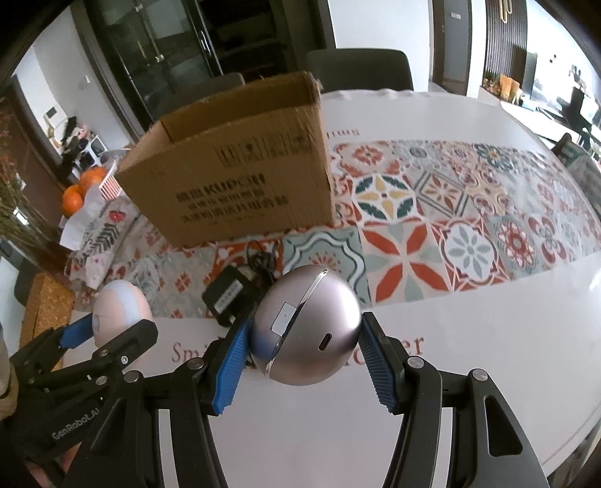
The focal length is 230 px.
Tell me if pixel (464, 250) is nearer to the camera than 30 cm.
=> yes
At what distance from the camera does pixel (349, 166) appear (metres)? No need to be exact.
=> Depth: 0.33 m.
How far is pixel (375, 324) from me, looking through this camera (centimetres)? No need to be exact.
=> It's 10 cm away.
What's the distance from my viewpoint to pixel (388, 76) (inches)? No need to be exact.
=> It's about 22 in away.
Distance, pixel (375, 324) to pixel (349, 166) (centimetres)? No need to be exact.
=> Somewhere around 29 cm.
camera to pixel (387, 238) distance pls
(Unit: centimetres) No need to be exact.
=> I'd estimate 26 cm.
